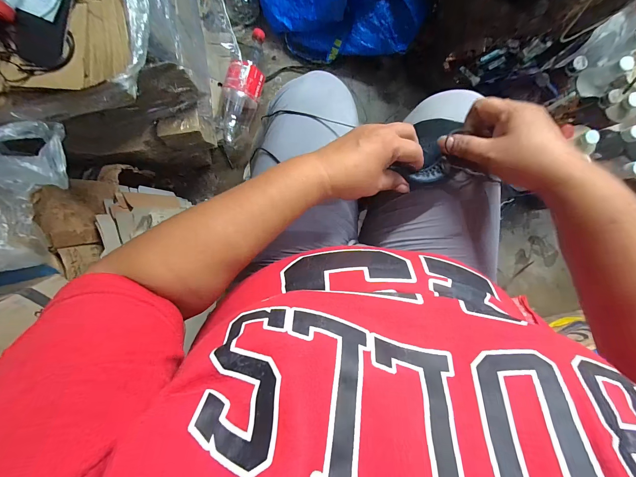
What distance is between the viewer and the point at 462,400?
0.464 ft

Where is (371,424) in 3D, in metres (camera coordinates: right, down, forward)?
(0.024, 0.085, 0.128)

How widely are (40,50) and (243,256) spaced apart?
0.327 m

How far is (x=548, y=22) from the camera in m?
0.464

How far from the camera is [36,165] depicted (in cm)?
31.4

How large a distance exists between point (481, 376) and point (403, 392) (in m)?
0.044

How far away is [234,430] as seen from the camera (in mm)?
125

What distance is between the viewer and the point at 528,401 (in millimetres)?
137

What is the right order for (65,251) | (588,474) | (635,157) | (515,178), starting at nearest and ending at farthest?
(588,474)
(515,178)
(65,251)
(635,157)

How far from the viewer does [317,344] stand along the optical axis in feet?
0.488

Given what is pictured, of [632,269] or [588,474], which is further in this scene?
[632,269]

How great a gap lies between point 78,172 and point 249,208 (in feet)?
1.499

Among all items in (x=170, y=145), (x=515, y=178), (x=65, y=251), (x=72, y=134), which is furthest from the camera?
(x=170, y=145)

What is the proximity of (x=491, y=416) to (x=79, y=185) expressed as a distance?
1.998 feet

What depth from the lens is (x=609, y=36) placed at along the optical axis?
1.920ft

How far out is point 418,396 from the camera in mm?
140

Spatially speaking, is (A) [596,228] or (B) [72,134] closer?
(A) [596,228]

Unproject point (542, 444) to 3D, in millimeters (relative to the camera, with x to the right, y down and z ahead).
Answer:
(99, 91, 125)

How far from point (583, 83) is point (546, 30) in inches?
10.67

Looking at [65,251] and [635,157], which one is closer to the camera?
[65,251]

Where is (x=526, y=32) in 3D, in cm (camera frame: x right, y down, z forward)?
(36.1, -35.8, 48.9)

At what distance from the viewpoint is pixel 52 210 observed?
16.39 inches

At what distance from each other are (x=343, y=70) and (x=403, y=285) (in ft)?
2.354
